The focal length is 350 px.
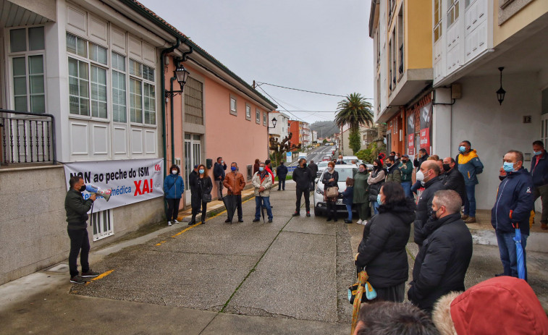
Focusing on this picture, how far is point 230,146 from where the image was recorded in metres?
16.5

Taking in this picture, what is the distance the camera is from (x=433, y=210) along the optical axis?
3289mm

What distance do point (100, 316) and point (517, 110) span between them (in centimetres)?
1012

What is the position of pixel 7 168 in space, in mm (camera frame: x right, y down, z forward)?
(-4094, 22, 5309)

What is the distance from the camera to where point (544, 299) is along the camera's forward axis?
4.61 m

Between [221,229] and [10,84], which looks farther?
[221,229]

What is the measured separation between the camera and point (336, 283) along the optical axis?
5352 mm

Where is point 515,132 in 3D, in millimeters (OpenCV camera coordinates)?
(6204, -894, 8891)

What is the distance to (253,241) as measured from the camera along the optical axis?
7.77 meters

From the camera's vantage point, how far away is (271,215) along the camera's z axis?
9.89 m

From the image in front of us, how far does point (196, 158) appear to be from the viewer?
13.0 meters

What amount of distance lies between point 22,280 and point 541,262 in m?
8.70

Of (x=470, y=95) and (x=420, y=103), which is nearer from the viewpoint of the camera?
(x=470, y=95)

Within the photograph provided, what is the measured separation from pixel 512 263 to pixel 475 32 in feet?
14.8

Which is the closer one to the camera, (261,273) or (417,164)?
(261,273)

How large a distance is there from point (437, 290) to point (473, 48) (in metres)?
5.87

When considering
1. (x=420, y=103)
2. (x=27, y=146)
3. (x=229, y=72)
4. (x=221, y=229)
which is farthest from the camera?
(x=229, y=72)

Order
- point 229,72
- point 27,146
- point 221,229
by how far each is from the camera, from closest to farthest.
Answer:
point 27,146 → point 221,229 → point 229,72

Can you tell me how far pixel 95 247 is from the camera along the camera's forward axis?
7.29 meters

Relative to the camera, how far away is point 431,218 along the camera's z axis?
3807mm

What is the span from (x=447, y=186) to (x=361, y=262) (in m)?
3.55

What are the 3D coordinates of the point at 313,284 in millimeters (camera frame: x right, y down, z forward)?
(599, 1796, 5289)

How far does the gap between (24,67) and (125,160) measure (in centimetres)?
271
